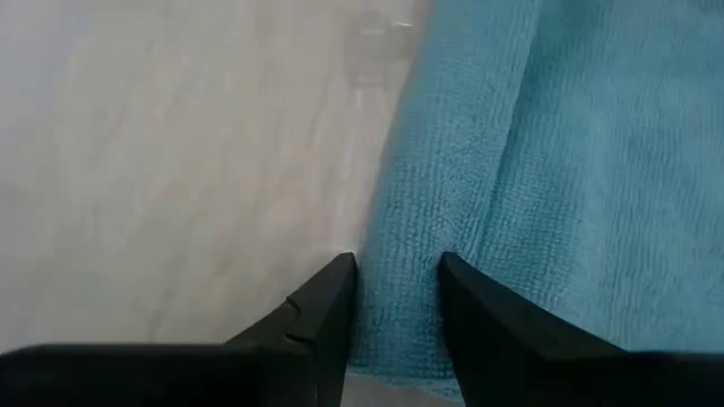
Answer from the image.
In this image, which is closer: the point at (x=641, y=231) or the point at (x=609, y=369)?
The point at (x=609, y=369)
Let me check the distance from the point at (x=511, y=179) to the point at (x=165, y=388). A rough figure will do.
11 cm
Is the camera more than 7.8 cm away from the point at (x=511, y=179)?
Yes
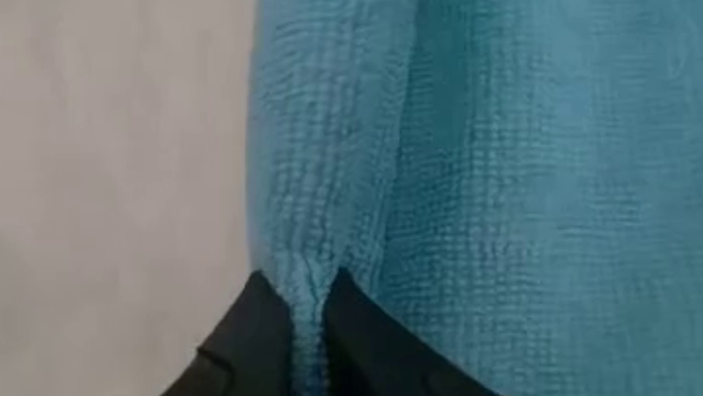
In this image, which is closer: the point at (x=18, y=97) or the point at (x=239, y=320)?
The point at (x=239, y=320)
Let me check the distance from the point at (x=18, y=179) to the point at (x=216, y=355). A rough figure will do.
10 cm
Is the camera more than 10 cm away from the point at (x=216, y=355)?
No
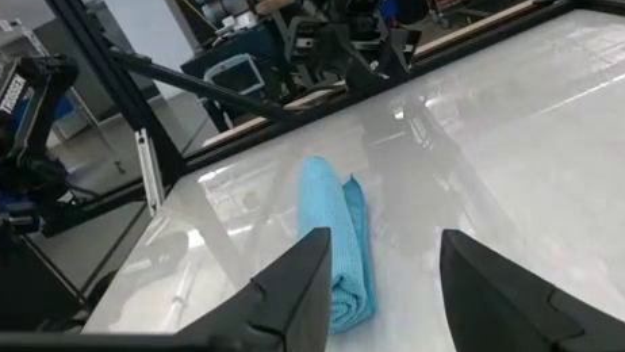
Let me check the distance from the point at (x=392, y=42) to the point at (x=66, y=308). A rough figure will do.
235 cm
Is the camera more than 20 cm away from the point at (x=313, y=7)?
Yes
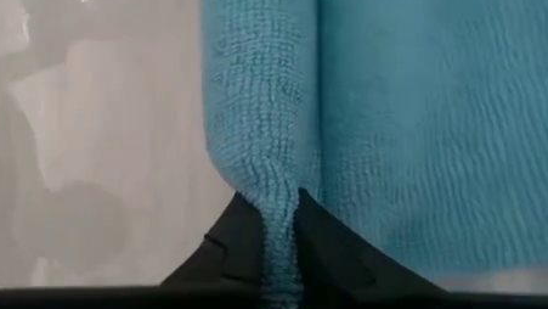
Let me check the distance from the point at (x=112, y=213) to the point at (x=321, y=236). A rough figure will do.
11 cm
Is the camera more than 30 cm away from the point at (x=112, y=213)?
No
